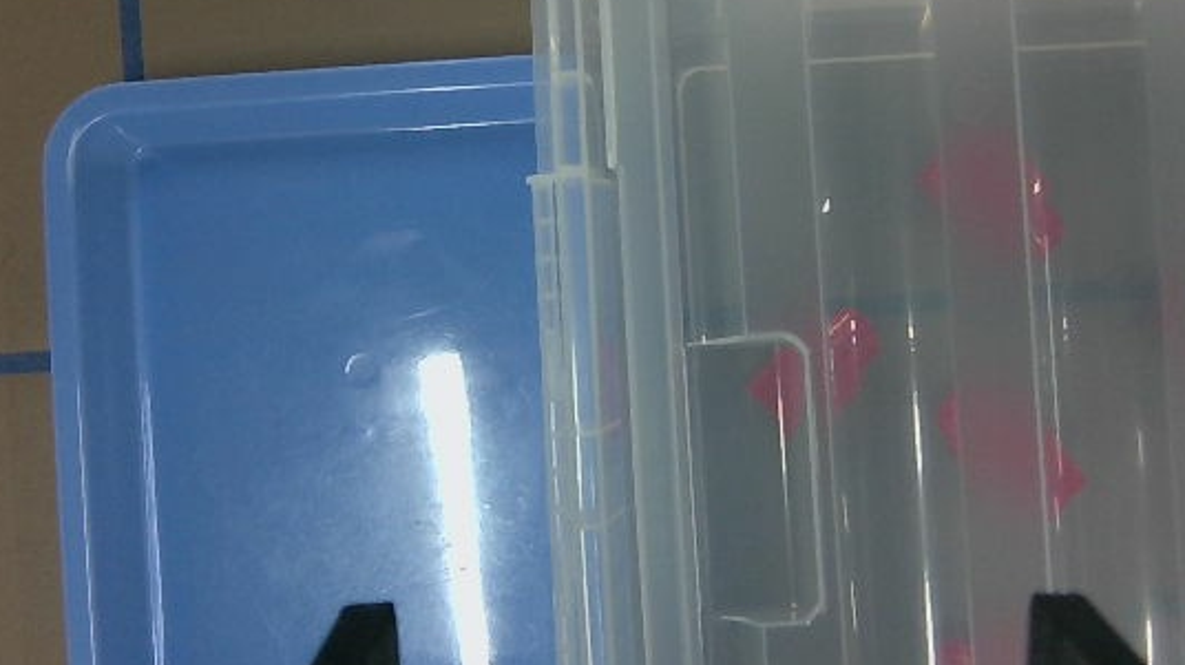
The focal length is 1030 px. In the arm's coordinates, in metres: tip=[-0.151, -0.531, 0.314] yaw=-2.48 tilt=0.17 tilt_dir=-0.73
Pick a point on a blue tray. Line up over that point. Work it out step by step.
Blue tray: at (290, 255)
Spot straight below the gripper: (682, 417)
Gap right in the image ≈ -0.184 m
Gap up in the image ≈ 0.078 m
Image right, in the arm's axes = (cos(yaw), sin(yaw)) = (cos(-2.48), sin(-2.48)) = (-0.789, -0.614)
Image up, in the arm's axes = (-sin(yaw), cos(yaw)) = (0.614, -0.789)
Move = gap right × image right + gap up × image up = -0.184 × (-0.789, -0.614) + 0.078 × (0.614, -0.789) = (0.193, 0.051) m
New position = tip + move = (-0.151, -0.531) + (0.193, 0.051) = (0.042, -0.480) m
Distance to move = √(0.193² + 0.051²) = 0.200 m
Lined up to begin with (within 0.02 m)? 0.200 ≥ 0.02, so no
